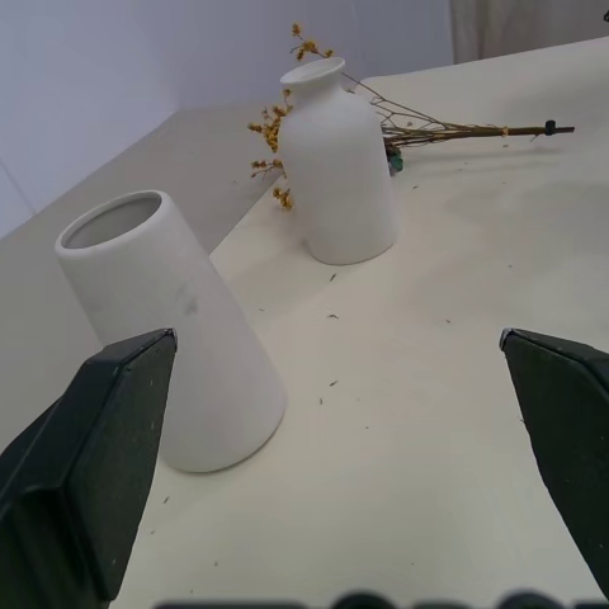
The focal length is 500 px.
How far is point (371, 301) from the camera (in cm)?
35.1
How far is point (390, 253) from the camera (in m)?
0.390
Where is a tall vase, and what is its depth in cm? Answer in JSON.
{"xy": [330, 136], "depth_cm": 33.6}
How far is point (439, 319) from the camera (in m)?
0.316
